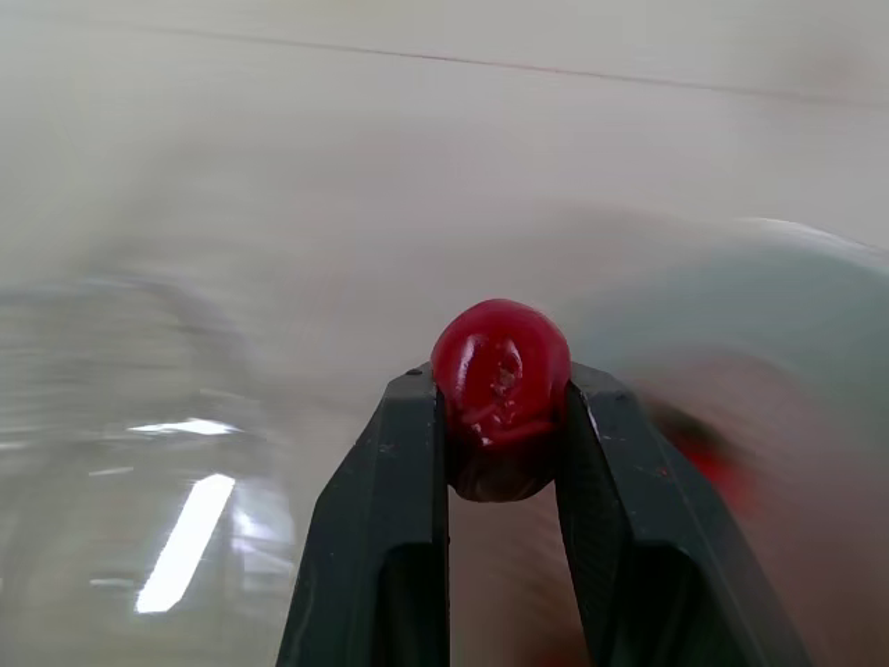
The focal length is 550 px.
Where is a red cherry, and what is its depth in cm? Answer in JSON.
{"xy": [502, 360], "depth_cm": 8.0}
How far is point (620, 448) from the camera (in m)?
0.065
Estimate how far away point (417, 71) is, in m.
0.298
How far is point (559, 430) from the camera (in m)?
0.079
